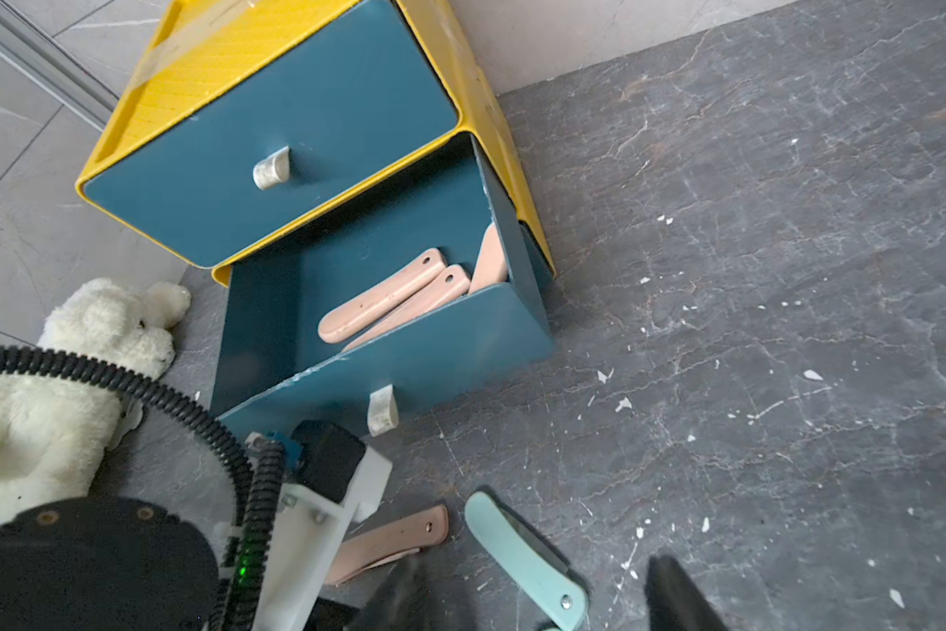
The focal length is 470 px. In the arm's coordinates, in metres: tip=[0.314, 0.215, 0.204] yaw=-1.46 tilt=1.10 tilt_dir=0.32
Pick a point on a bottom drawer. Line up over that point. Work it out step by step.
Bottom drawer: at (484, 344)
Spot straight below the gripper: (684, 622)
Error right in the picture ≈ -0.066 m
Error up in the picture ≈ 0.108 m
Picture right, in the arm's axes = (cos(yaw), sin(yaw)) = (cos(-1.46), sin(-1.46)) = (0.111, -0.994)
Picture up, in the arm's axes = (-sin(yaw), cos(yaw)) = (0.994, 0.111)
Move = error right · picture right + error up · picture up = -0.066 · (0.111, -0.994) + 0.108 · (0.994, 0.111) = (0.100, 0.078) m
Target = tip + move = (0.314, 0.215) + (0.100, 0.078) = (0.414, 0.293) m
Length of the move = √(0.100² + 0.078²) = 0.127 m
Lined up to begin with (within 0.02 m)? 0.127 ≥ 0.02, so no
